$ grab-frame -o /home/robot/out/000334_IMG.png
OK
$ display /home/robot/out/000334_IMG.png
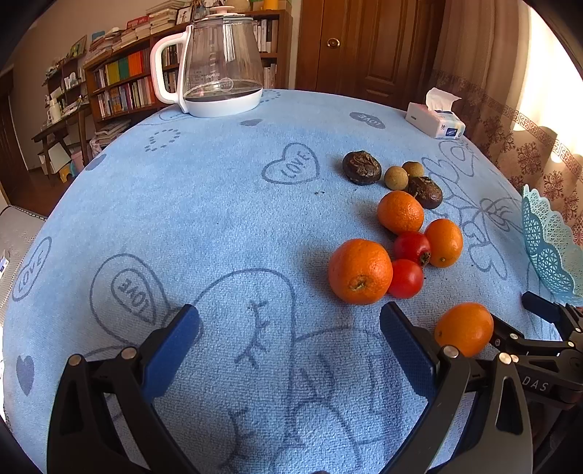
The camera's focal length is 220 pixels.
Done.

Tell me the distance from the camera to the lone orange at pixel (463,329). From the viewpoint of this photo, the lone orange at pixel (463,329) is 3.7 inches away.
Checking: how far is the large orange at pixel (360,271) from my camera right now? Measured from the camera, the large orange at pixel (360,271) is 4.4 inches away.
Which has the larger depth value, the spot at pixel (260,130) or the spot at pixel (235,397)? From the camera's viewpoint, the farther of the spot at pixel (260,130) and the spot at pixel (235,397) is the spot at pixel (260,130).
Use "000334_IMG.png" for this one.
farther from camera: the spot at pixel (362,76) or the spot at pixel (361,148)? Between the spot at pixel (362,76) and the spot at pixel (361,148), the one lying at greater depth is the spot at pixel (362,76).
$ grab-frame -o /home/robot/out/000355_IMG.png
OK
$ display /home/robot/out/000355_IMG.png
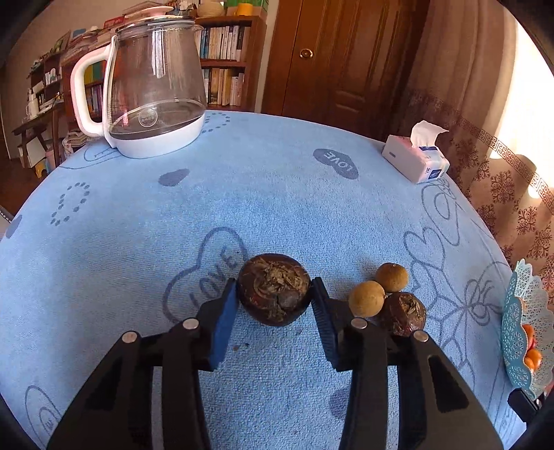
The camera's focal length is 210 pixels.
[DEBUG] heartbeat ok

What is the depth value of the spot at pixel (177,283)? From the lens, the spot at pixel (177,283) is about 5.2 inches away.
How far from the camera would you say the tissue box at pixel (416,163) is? In camera coordinates, the tissue box at pixel (416,163) has a depth of 11.0 inches.
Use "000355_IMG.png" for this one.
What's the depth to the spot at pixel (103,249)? Looking through the camera, the spot at pixel (103,249) is about 5.2 inches away.
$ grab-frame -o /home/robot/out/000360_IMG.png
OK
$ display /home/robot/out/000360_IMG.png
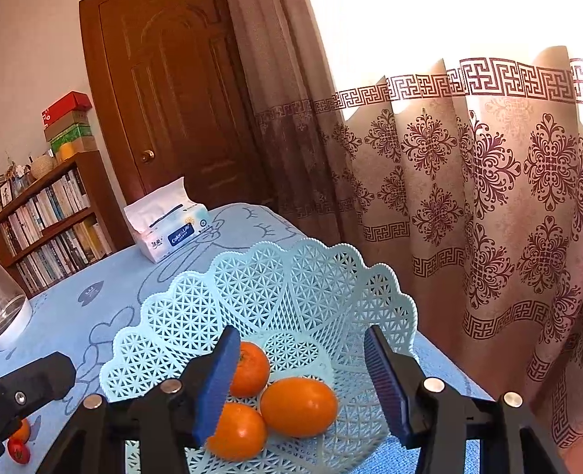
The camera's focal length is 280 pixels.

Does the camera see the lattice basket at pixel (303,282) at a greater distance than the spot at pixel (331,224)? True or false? false
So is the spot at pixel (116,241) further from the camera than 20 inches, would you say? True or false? true
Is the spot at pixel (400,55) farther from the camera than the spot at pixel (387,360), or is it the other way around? In this photo, of the spot at pixel (400,55) and the spot at pixel (387,360), the more distant one is the spot at pixel (400,55).
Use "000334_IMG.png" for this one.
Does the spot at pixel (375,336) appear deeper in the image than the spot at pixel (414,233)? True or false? false
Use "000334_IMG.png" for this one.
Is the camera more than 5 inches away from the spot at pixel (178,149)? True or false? true
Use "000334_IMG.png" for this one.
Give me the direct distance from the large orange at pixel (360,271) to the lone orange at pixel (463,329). The real-world distance between the large orange at pixel (360,271) and the lone orange at pixel (463,329) is approximately 3.0 inches.
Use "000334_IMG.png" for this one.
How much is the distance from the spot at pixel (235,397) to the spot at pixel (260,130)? The distance from the spot at pixel (235,397) to the spot at pixel (260,130) is 11.4 inches.
